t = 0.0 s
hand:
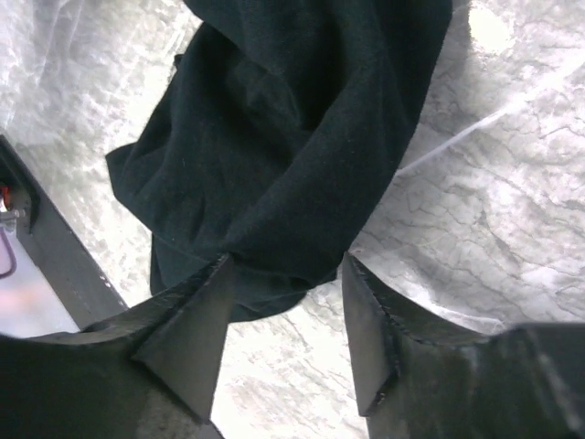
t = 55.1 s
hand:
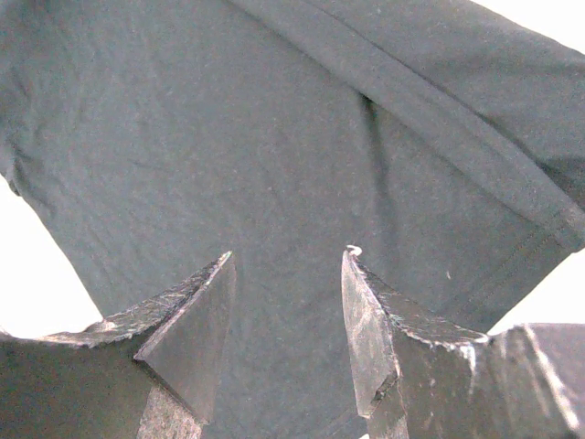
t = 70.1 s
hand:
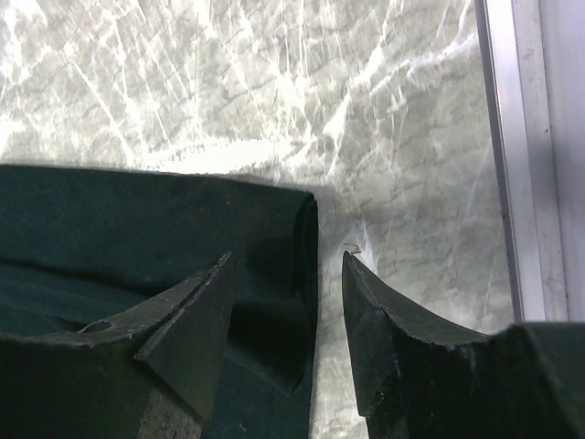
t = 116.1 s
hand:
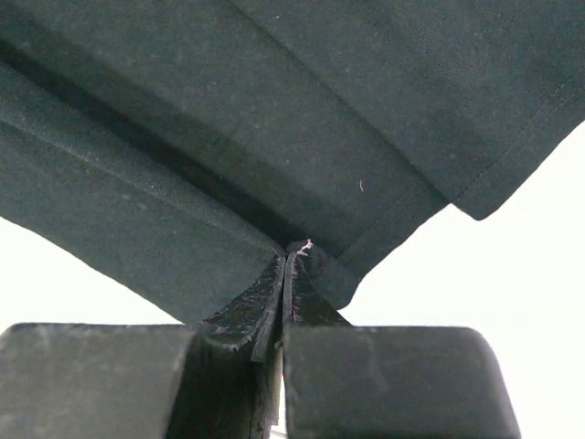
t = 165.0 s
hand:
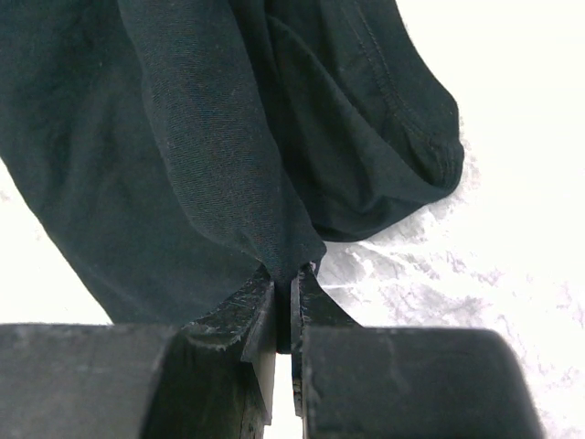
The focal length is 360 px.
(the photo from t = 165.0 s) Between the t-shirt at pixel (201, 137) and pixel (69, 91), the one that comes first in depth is the t-shirt at pixel (201, 137).
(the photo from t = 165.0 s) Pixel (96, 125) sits 19.9 centimeters from the camera.
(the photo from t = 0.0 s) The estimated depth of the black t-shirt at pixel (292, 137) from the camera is 15.0 centimeters.
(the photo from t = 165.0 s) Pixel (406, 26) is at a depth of 18.2 centimeters.
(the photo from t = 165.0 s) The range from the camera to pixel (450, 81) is 18.4 centimeters.
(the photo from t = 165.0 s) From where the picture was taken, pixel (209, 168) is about 13.1 centimeters away.
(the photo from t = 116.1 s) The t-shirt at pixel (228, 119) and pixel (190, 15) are 4.1 centimeters apart.
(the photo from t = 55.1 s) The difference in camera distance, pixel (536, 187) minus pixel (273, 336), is -9.0 centimeters.
